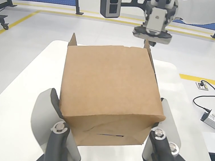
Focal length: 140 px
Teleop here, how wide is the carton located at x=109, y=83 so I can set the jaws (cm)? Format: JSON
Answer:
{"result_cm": 7.8}
